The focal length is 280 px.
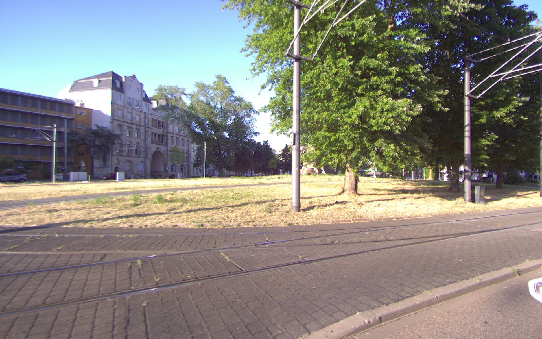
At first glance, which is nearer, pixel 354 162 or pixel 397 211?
pixel 397 211

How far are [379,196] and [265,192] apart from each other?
549 centimetres

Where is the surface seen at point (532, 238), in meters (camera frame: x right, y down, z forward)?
(6.06, 1.49, 6.49)

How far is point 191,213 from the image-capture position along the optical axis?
884 centimetres

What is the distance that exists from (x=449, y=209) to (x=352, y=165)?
413cm

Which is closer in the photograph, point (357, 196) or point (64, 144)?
point (357, 196)

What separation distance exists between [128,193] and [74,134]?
54.5 meters

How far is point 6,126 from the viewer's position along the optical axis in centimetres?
5313

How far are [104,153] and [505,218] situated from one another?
6856cm

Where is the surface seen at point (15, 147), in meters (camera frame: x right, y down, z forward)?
(-50.23, -4.56, 54.15)

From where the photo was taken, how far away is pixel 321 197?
1209 cm

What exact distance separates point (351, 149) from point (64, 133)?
59.8 meters

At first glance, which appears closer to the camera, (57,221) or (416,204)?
(57,221)

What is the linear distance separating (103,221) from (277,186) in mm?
12465

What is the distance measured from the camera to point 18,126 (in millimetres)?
54676

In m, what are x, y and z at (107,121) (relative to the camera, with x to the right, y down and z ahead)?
(-38.09, -11.06, 64.03)

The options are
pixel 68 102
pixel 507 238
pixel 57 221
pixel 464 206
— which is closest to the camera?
pixel 507 238

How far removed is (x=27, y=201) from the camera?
11.2 m

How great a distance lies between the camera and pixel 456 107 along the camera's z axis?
17.3 m

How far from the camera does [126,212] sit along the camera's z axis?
8880mm

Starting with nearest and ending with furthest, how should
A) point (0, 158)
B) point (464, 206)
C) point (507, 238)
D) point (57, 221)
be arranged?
point (507, 238) < point (57, 221) < point (464, 206) < point (0, 158)

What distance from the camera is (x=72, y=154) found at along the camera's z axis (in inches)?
2435

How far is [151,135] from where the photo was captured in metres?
78.9
